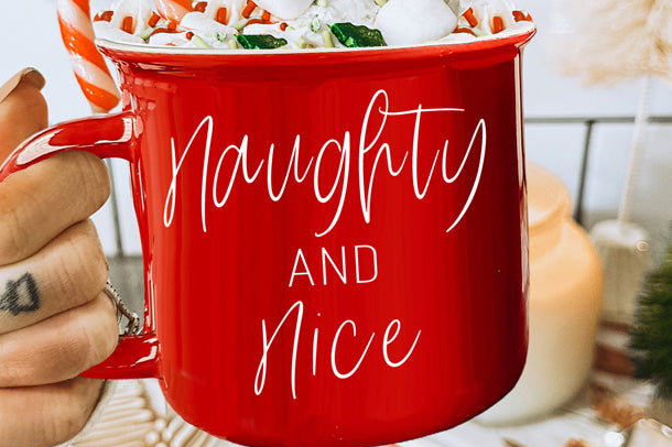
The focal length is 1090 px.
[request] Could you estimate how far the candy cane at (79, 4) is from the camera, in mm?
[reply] 285 mm
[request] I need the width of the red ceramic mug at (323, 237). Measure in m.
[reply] 0.095 m
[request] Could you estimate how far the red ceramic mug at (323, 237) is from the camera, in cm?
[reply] 23.3 cm
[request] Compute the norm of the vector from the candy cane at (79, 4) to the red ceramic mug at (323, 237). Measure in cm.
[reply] 10.1 cm
